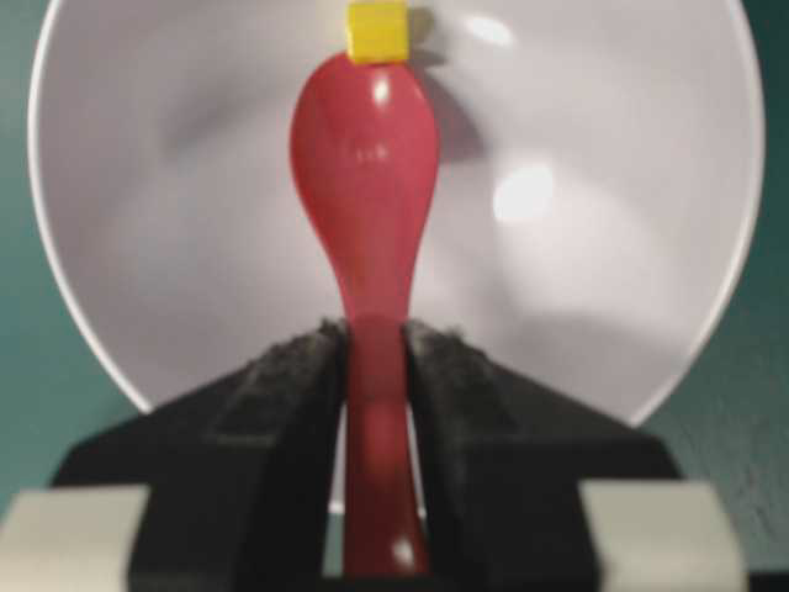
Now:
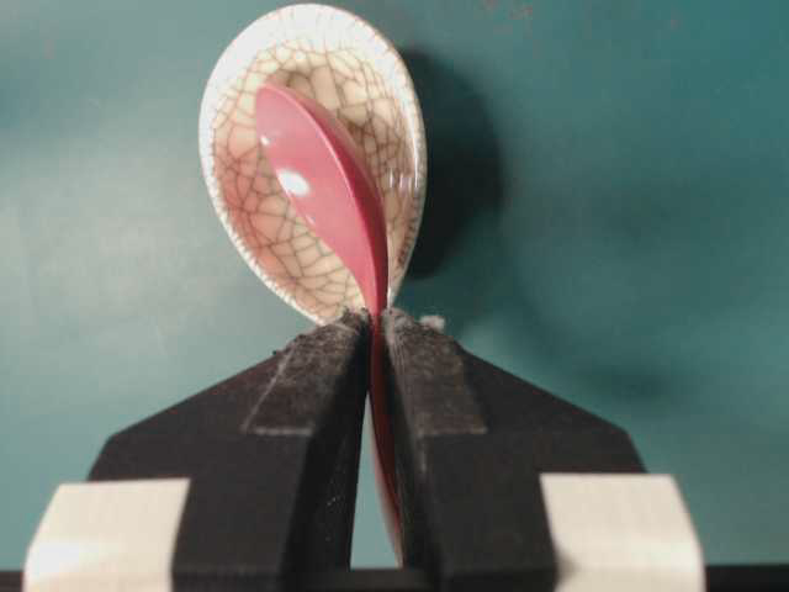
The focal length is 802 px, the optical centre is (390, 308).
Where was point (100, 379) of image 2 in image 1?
out of view
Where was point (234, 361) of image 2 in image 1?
out of view
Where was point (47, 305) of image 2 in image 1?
out of view
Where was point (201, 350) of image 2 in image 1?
out of view
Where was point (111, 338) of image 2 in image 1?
out of view
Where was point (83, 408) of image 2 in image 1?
out of view
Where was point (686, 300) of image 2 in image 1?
out of view
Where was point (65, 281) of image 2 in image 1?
out of view
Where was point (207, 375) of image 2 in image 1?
out of view
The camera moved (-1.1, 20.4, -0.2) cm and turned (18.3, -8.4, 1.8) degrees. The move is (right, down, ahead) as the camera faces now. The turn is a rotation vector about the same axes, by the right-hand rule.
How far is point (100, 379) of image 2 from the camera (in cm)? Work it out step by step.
Match in image 1: out of view, so can't triangulate
Estimated depth ≈ 26.1 cm
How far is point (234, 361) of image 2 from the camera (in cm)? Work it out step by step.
Match in image 1: out of view, so can't triangulate
Estimated depth ≈ 24.7 cm
